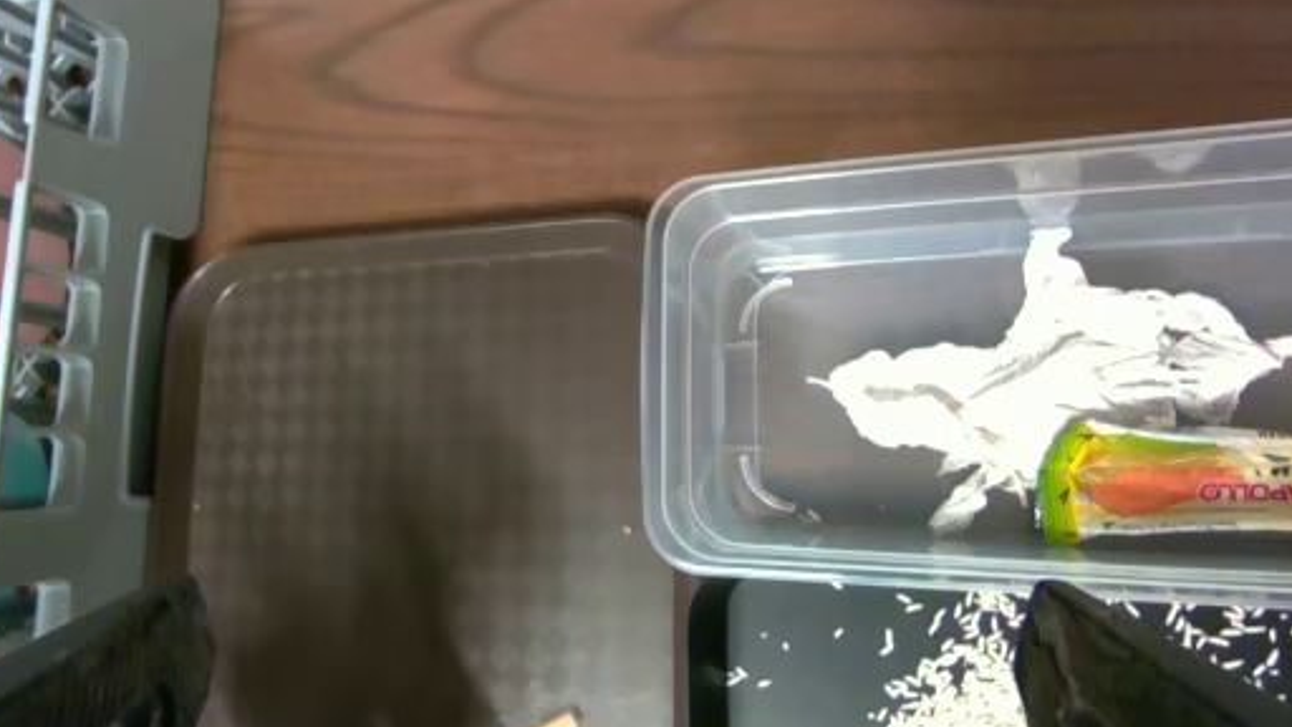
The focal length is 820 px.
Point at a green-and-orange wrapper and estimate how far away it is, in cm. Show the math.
Pixel: (1134, 480)
Edges: (1227, 430), (1227, 531)
Span in the image = 531 − 430 = 101 px
Real span ≈ 3.5 cm
Distance = focal length × real span / span in the image = 820 × 3.5 / 101 = 28.4 cm
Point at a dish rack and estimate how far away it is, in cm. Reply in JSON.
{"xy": [59, 59], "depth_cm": 41.2}
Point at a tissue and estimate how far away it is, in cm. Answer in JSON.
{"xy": [1129, 357], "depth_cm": 29.5}
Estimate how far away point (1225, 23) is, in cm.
32.9
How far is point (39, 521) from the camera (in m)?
0.385
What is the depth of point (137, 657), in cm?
8.2
